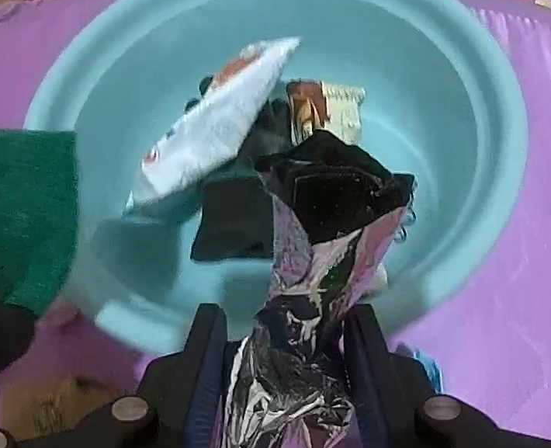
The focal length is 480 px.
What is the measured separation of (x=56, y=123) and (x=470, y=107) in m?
0.234

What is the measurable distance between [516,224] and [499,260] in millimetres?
29

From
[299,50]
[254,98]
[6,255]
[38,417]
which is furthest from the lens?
[299,50]

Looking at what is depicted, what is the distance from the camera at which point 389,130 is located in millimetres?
319

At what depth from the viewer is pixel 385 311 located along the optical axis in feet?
0.571

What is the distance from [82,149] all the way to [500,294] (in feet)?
0.862

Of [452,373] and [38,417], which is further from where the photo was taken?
[452,373]

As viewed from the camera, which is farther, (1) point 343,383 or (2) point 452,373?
(2) point 452,373

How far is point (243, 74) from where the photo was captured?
0.859 feet

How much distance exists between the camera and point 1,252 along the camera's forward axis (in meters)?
0.126

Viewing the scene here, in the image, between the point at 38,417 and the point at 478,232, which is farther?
the point at 38,417

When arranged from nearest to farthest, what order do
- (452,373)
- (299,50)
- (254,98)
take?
(452,373)
(254,98)
(299,50)

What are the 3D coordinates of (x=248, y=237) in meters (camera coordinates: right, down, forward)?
(-0.014, 0.007, 0.258)

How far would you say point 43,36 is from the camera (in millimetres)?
403

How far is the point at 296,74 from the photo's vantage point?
33.6 cm

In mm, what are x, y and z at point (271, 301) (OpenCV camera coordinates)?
(-1, 18, 112)

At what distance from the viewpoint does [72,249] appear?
5.49 inches

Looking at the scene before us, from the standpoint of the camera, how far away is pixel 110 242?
26.3 centimetres

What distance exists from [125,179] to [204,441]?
0.243 meters

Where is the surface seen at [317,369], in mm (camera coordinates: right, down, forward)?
(9, 33, 105)

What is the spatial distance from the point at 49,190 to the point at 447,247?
15.6 cm

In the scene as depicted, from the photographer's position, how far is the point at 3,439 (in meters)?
0.069

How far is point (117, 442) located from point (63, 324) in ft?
0.786
